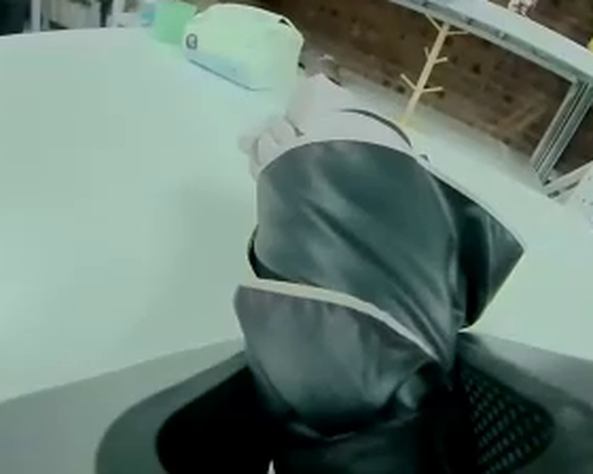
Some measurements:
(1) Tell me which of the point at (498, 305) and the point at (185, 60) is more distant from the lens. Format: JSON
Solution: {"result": "point at (185, 60)"}
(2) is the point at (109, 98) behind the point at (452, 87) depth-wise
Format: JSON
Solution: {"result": false}
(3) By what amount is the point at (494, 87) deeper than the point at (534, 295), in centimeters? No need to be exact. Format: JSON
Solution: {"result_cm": 91}
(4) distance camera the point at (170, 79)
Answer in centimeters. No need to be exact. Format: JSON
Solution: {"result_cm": 34}
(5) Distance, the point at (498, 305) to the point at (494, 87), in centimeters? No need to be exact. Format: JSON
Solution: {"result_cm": 135}
